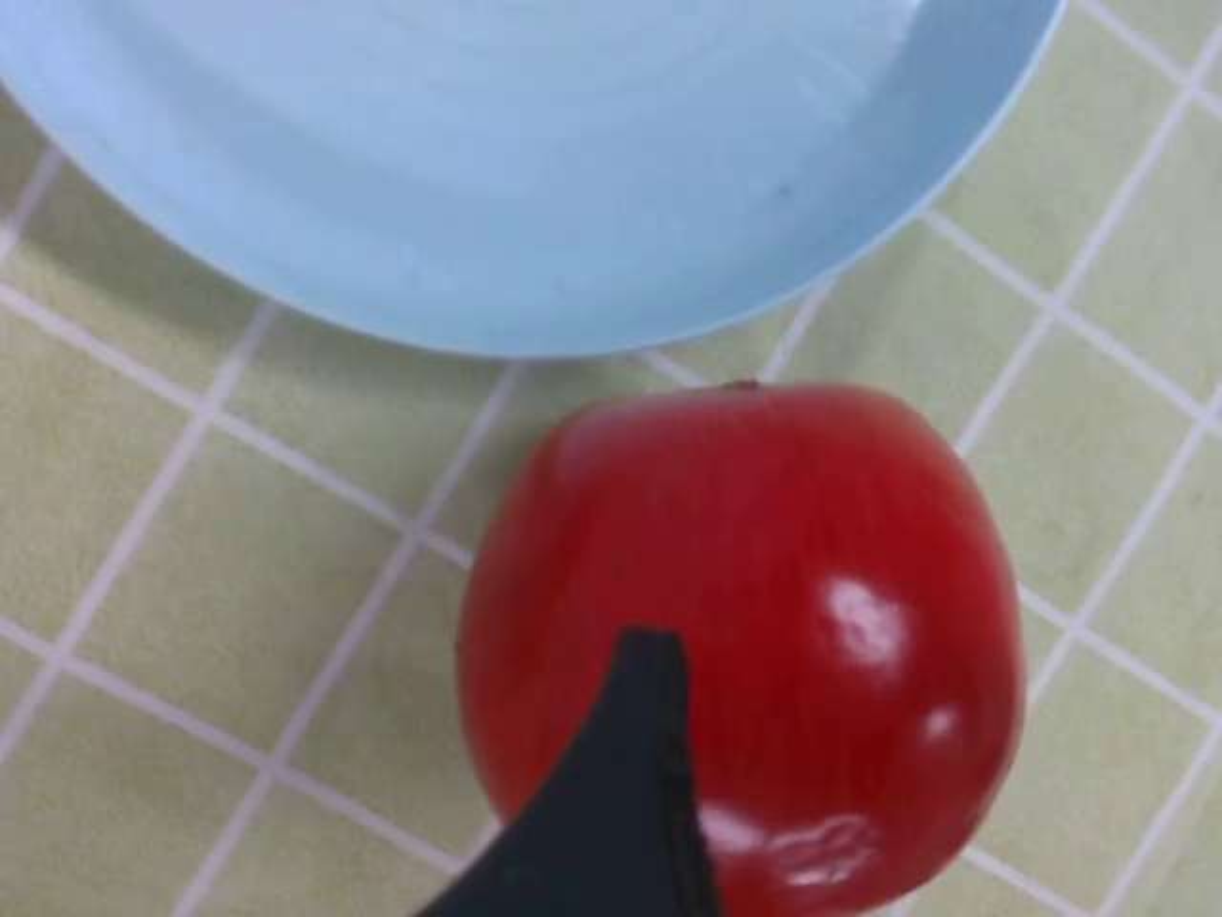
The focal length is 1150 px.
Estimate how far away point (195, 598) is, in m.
0.194
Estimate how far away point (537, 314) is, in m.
0.187
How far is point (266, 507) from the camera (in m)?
0.194
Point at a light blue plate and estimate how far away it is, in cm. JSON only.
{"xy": [514, 153], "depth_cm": 19.1}
